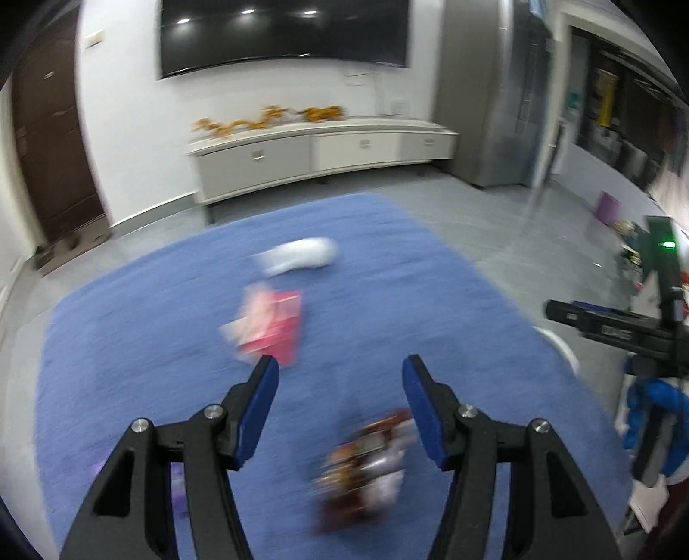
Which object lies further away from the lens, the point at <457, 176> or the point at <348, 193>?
point at <457, 176>

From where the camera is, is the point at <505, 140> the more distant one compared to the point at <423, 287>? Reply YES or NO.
YES.

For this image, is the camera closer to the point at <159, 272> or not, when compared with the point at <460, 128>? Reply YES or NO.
YES.

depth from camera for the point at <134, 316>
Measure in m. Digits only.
0.23

